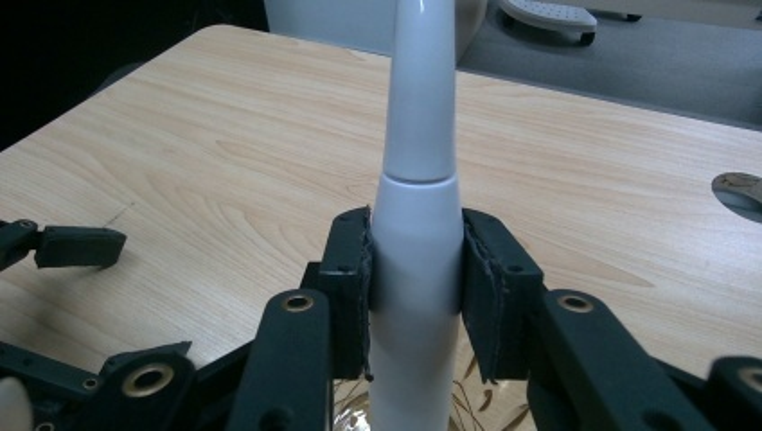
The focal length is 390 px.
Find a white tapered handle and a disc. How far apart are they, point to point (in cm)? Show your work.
White tapered handle: at (417, 207), depth ≈ 8.5 cm
Disc: at (741, 189), depth ≈ 28.3 cm
Difference in the image plane ≈ 25.6 cm
Depth difference = 28.3 - 8.5 = 19.8 cm
Straight-line distance = √(difference in the image plane² + depth difference²) = √(25.6² + 19.8²) = 32.4 cm
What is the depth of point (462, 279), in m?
0.10
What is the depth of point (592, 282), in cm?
22.8
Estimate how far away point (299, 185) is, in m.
0.28
